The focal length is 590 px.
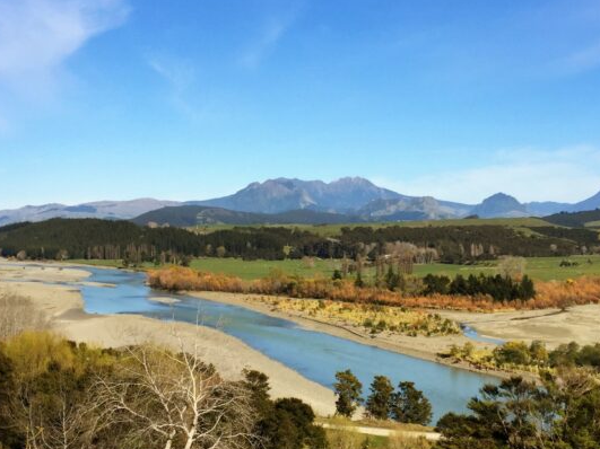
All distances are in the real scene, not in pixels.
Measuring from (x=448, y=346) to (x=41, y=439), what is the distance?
159ft

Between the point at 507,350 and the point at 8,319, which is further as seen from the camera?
the point at 507,350

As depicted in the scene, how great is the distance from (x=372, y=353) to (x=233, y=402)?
44.5 m

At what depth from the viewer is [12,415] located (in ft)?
72.0

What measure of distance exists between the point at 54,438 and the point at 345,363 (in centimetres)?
3649

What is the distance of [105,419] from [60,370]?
5.87 meters

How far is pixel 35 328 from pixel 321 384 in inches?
873

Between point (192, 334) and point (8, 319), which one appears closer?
point (8, 319)

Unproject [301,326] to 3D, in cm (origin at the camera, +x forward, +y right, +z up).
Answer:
(7454, 20, -1331)

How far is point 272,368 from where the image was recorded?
46.3m

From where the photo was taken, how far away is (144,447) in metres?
19.0

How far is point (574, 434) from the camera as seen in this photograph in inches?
685

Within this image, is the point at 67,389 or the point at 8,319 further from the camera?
the point at 8,319

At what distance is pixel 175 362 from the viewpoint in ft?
78.7

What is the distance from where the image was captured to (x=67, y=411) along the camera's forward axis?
20992 mm

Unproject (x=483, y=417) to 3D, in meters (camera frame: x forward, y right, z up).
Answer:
(21.81, 6.96, -7.43)

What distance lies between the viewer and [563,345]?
2279 inches

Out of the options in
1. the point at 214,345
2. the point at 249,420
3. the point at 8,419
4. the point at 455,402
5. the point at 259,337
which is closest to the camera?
the point at 249,420

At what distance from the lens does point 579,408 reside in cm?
1810

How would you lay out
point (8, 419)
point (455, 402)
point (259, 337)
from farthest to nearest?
1. point (259, 337)
2. point (455, 402)
3. point (8, 419)

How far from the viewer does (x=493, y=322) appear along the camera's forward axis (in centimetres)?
7717

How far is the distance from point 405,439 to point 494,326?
1953 inches

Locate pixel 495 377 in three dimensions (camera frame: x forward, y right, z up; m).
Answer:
(49.08, 16.66, -13.19)
